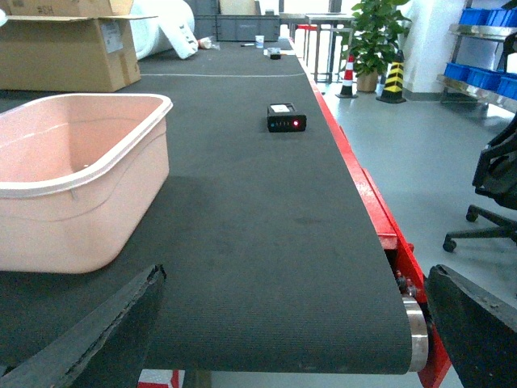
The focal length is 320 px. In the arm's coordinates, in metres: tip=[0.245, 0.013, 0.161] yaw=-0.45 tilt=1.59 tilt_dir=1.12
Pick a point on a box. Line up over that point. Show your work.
Box: pixel (73, 186)
Where the gripper would land: below the picture
Error right in the picture ≈ -0.193 m
Error up in the picture ≈ 0.195 m
Picture right, in the arm's axes = (cos(yaw), sin(yaw)) = (cos(-0.45), sin(-0.45)) = (0.900, -0.435)
Picture up, in the arm's axes = (-sin(yaw), cos(yaw)) = (0.435, 0.900)
Move = error right × picture right + error up × picture up = -0.193 × (0.900, -0.435) + 0.195 × (0.435, 0.900) = (-0.089, 0.259) m
Target = tip + move = (0.245, 0.013) + (-0.089, 0.259) = (0.156, 0.272) m
Length of the move = √((-0.089)² + 0.259²) = 0.274 m
Already lined up (within 0.02 m)? 0.274 ≥ 0.02, so no
